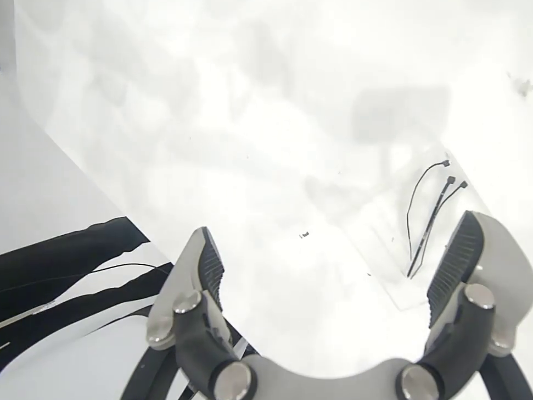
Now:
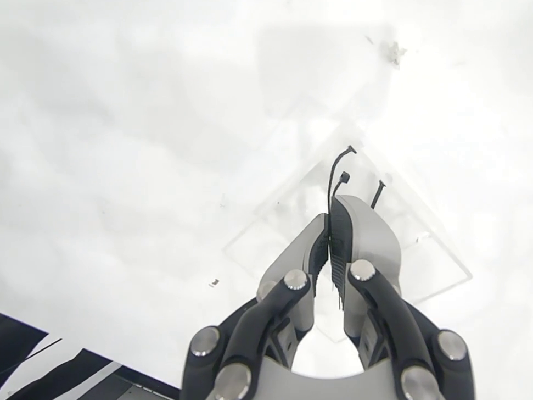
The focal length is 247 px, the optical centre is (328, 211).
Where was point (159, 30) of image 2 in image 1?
[353, 42]
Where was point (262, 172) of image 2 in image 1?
[384, 154]
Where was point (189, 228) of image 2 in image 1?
[307, 184]
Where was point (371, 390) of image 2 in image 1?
on the gripper
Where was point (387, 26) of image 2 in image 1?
[525, 68]
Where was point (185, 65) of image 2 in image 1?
[361, 68]
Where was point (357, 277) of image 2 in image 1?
moved
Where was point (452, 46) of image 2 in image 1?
out of view
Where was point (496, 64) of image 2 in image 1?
out of view
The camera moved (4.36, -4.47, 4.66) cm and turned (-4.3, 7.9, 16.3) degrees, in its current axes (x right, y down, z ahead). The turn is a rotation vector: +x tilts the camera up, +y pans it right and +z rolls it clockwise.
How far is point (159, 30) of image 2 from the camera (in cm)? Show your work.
Same point in image 1: (353, 42)
Lens distortion: small
Corrected for the turn = (353, 42) rotated by (4.3, -7.9, -16.3) degrees = (265, 16)
Disparity in x = 265 - 159 = 106 px
Pixels from centre = 265 - 328 = -63 px
Depth = (focal length * move right - pixels from centre * move ahead) / disparity = (247 * 4.36 - (-63) * 4.66) / 106 = (1076.92 - (-293.58)) / 106 = 1370.5 / 106 = 12.9 cm
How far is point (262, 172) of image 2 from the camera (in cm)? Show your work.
Same point in image 1: (384, 154)
Lens distortion: small
Corrected for the turn = (384, 154) rotated by (4.3, -7.9, -16.3) degrees = (330, 127)
Disparity in x = 330 - 262 = 68 px
Pixels from centre = 330 - 328 = 2 px
Depth = (focal length * move right - pixels from centre * move ahead) / disparity = (247 * 4.36 - 2 * 4.66) / 68 = (1076.92 - 9.32) / 68 = 1067.6 / 68 = 15.7 cm
